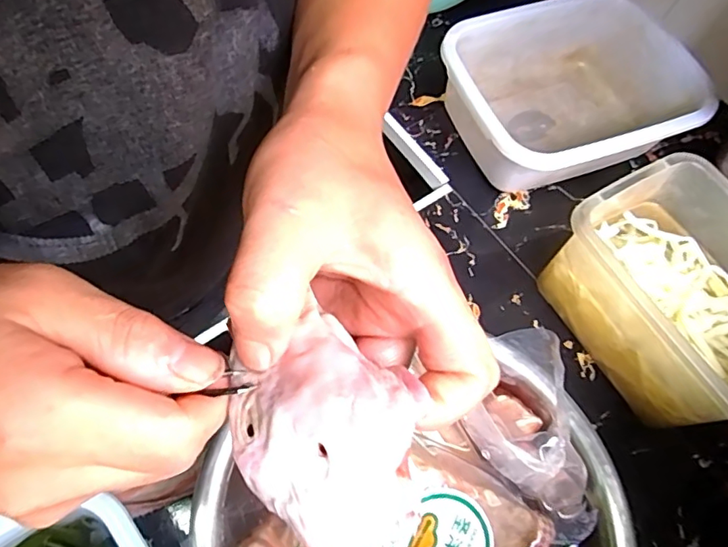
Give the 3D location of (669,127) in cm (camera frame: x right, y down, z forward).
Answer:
(38.3, -18.5, 70.6)

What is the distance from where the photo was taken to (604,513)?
45.8cm

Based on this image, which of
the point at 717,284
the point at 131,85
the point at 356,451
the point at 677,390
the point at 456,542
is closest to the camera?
the point at 356,451

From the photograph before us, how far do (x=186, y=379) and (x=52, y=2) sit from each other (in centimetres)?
15.1

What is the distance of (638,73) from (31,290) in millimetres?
828

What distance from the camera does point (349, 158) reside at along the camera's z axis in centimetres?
18.3

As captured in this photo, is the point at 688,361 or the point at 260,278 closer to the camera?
the point at 260,278

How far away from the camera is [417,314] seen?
0.174m

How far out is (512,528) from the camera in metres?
0.451

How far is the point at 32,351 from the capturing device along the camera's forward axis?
0.139 m

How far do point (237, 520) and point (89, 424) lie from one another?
370 millimetres

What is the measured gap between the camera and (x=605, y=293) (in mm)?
557

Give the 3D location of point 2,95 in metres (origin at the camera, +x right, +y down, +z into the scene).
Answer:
(-0.143, -0.070, 0.196)

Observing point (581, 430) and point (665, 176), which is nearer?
point (581, 430)

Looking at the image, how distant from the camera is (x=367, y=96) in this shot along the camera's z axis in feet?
0.706

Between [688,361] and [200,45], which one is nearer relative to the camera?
[200,45]

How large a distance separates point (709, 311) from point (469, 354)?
52.1cm

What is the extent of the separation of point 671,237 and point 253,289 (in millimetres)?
610

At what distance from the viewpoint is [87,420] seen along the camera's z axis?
0.448 feet

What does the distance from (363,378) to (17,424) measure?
94 mm

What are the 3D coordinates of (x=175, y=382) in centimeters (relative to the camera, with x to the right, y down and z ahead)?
(-5.9, 3.4, 15.8)

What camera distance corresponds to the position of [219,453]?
1.395ft

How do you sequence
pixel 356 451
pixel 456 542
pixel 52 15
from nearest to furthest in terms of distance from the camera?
1. pixel 356 451
2. pixel 52 15
3. pixel 456 542
